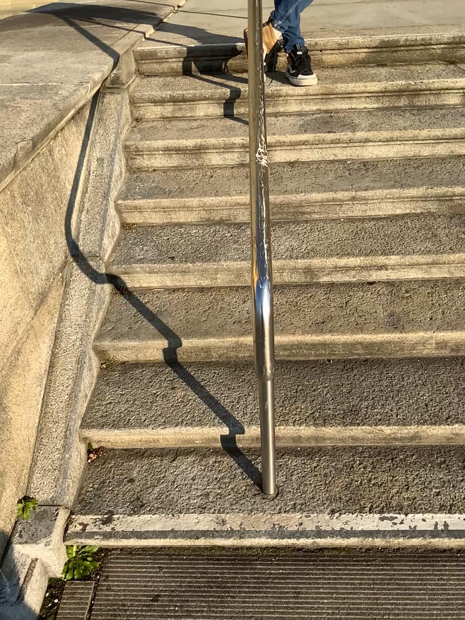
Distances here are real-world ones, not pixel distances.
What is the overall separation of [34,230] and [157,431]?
776mm

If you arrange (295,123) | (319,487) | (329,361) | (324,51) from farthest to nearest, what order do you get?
(324,51), (295,123), (329,361), (319,487)

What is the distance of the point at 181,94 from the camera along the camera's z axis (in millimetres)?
2559

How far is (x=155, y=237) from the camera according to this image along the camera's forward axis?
2166mm

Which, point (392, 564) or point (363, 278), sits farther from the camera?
point (363, 278)

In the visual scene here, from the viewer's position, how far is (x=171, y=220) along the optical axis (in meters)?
2.23

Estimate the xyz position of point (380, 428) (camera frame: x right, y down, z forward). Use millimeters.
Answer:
(491, 414, 1694)

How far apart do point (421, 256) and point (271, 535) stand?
1.16 meters

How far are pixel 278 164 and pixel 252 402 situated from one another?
3.68ft

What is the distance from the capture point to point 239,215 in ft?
7.34

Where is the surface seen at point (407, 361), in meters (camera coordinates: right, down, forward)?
(0.65, 0.21, 1.90)

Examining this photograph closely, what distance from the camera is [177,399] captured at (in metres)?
1.78

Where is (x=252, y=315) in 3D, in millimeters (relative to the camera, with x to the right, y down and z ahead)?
(71, 40, 1791)

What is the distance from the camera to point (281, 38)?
244 cm

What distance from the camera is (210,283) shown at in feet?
6.81

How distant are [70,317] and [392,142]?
63.6 inches

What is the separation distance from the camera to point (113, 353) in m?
1.90

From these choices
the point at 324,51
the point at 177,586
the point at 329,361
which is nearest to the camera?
the point at 177,586

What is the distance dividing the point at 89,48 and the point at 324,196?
4.50 feet

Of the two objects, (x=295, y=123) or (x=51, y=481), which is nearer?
(x=51, y=481)

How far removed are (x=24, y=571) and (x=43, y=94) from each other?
60.3 inches

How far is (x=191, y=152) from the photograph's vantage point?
241cm

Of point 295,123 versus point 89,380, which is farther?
point 295,123
